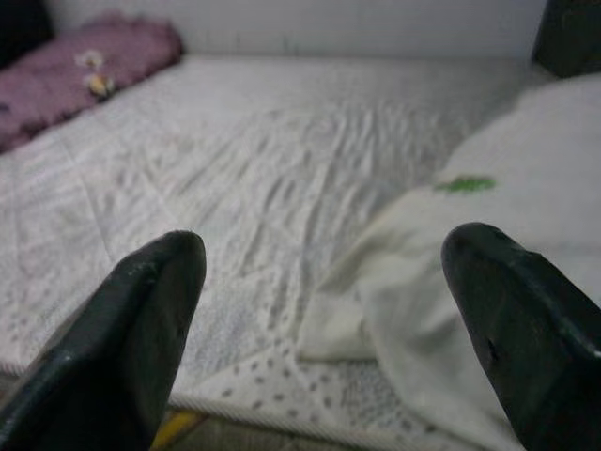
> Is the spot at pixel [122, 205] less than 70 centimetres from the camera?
Yes
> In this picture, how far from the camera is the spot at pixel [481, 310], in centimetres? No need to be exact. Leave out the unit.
8
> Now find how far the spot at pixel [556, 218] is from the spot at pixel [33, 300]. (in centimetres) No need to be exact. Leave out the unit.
49
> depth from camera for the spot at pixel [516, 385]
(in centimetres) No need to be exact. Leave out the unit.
7
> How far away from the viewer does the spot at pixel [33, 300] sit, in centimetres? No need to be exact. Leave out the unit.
41
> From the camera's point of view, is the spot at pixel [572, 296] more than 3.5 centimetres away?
Yes
